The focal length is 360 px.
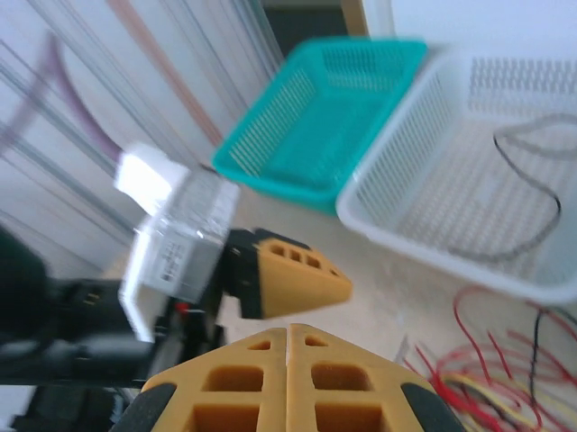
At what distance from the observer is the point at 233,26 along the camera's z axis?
80.8cm

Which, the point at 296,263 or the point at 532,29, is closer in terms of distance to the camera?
the point at 296,263

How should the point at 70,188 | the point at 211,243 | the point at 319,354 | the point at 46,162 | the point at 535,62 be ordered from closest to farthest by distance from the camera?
the point at 319,354 < the point at 211,243 < the point at 535,62 < the point at 46,162 < the point at 70,188

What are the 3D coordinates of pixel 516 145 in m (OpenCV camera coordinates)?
(0.335, -0.100, 0.514)

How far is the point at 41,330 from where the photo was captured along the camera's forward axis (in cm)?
16.9

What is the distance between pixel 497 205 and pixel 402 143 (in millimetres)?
151

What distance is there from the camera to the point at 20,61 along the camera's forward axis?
56.2 cm

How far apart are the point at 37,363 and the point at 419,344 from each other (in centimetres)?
38.4

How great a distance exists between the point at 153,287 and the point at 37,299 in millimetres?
59

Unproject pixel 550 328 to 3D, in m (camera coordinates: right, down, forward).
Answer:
(0.286, 0.125, 0.381)

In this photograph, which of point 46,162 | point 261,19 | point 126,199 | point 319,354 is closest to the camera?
point 319,354

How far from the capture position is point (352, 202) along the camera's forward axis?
1.484ft

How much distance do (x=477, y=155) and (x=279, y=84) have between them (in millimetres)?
374

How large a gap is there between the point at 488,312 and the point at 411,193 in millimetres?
194

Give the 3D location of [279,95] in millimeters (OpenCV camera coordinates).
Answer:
(-14, -229, 687)

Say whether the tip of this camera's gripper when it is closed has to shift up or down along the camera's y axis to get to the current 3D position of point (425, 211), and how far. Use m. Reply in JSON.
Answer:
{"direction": "up", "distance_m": 0.037}

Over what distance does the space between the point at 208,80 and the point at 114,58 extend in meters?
0.212

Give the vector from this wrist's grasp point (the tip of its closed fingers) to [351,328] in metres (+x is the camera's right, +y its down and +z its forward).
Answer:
(0.084, 0.117, 0.368)

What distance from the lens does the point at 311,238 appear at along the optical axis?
56.7cm

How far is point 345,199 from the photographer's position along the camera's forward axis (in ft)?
1.475

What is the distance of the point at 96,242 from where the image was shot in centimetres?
75.1

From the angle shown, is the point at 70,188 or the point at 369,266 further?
the point at 70,188

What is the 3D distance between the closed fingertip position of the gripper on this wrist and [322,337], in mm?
14

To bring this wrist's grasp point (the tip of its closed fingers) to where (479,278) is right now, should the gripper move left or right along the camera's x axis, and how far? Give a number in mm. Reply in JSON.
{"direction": "right", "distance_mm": 184}

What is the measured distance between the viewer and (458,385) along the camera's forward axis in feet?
1.253

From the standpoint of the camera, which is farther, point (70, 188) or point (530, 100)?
point (70, 188)

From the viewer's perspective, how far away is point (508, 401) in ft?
1.179
